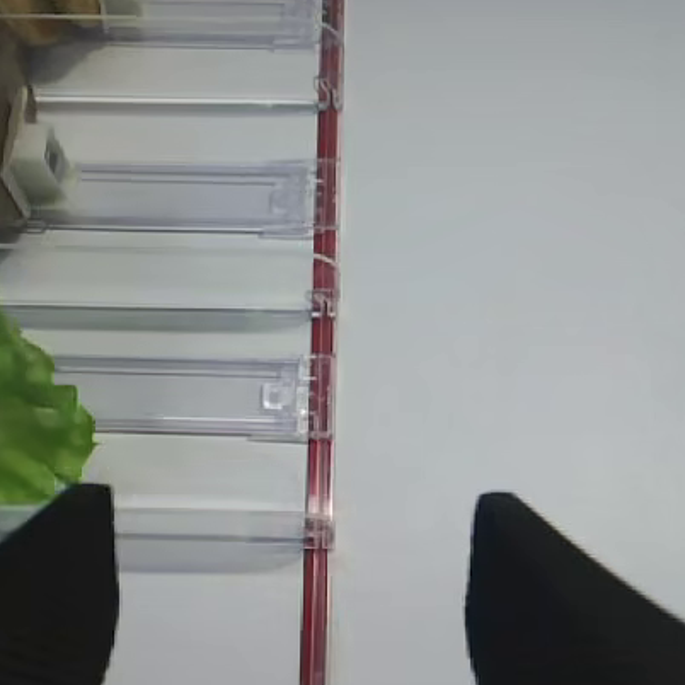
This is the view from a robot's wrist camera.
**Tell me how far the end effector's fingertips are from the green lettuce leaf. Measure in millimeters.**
220 mm

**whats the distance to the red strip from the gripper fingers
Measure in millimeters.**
239 mm

